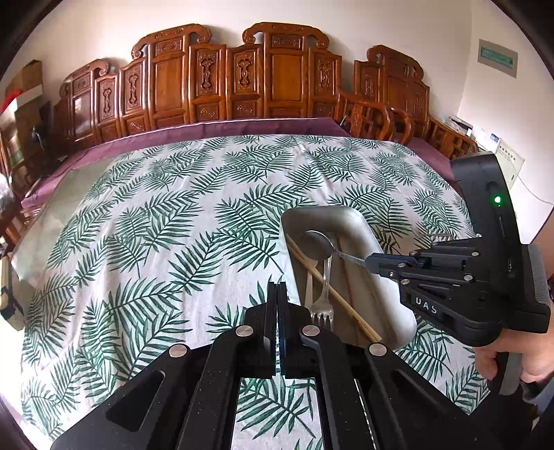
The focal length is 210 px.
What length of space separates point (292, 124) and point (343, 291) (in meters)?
1.033

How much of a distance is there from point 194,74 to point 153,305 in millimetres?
1261

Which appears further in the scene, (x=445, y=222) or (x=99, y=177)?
(x=99, y=177)

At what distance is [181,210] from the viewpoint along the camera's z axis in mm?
355

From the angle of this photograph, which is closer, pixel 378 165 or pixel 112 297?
pixel 112 297

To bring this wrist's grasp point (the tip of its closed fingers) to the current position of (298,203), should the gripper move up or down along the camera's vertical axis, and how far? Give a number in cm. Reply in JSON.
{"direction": "up", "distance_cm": 9.4}

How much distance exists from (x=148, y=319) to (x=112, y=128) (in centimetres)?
141.1

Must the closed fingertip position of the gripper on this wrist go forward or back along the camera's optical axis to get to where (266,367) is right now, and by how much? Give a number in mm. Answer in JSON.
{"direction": "back", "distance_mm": 63}

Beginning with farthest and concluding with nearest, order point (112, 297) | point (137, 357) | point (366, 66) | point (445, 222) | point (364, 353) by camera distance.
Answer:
point (366, 66) > point (445, 222) > point (112, 297) > point (137, 357) > point (364, 353)

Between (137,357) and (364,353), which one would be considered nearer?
(364,353)

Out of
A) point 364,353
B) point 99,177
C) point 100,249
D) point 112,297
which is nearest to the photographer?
point 364,353

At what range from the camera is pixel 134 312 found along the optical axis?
0.220 meters

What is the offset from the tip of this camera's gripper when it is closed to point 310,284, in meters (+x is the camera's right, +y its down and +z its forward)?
(0.042, 0.026, 0.128)

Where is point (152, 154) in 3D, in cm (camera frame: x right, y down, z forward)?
(-37.0, -24.3, 52.4)

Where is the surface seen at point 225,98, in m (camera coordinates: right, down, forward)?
(-0.293, -0.789, 1.019)

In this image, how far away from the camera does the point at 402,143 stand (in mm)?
787

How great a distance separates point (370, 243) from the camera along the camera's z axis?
27.0 cm

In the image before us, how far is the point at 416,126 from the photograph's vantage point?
1216mm

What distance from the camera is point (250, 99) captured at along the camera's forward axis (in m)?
1.049

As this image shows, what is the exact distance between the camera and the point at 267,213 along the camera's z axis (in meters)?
0.359

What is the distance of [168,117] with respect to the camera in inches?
39.93

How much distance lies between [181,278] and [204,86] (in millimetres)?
1188

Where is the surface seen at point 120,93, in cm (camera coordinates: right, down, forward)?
(-98.6, -89.3, 83.8)

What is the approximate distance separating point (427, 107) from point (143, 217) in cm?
190.5

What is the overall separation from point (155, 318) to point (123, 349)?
6.3cm

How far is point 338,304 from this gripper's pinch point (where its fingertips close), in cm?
14.2

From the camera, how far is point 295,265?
27.6cm
